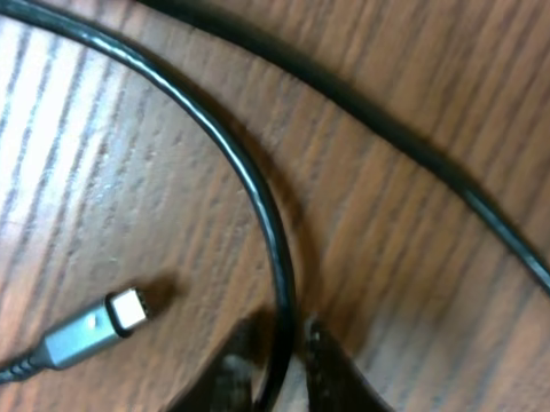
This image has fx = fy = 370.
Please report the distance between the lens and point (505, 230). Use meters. 0.089
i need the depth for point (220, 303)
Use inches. 3.7
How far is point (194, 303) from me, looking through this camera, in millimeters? 95
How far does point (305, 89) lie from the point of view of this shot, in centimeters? 8.3
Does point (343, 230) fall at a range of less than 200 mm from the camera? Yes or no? yes
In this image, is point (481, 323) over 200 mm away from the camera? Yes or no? no
